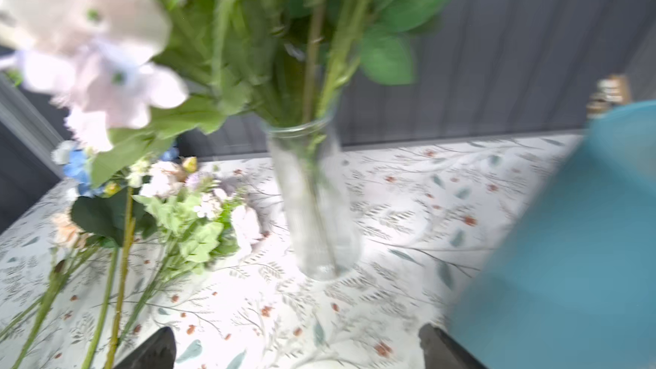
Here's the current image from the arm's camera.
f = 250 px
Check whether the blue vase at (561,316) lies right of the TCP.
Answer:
yes
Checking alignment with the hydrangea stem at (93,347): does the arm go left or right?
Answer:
left
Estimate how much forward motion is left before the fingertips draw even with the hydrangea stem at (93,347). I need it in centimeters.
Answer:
13.9 cm
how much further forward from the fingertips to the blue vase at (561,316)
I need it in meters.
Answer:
0.035 m
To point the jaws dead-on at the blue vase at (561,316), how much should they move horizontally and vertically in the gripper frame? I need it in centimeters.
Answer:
right 14.1 cm, then down 2.7 cm
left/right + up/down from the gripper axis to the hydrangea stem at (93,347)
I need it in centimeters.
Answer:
left 26.3 cm, then down 20.7 cm
